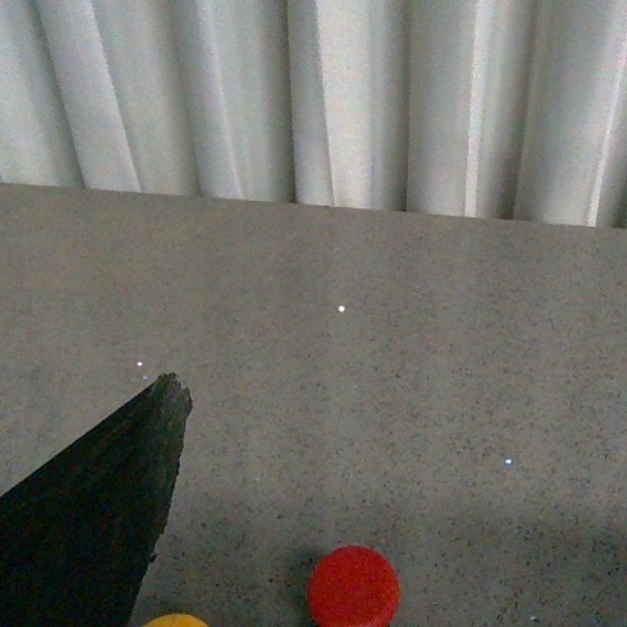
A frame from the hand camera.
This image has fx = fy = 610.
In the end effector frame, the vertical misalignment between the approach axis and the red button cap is 16.9 centimetres down.
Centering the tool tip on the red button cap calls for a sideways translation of 1.6 centimetres left.
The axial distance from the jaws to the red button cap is 7.4 centimetres.
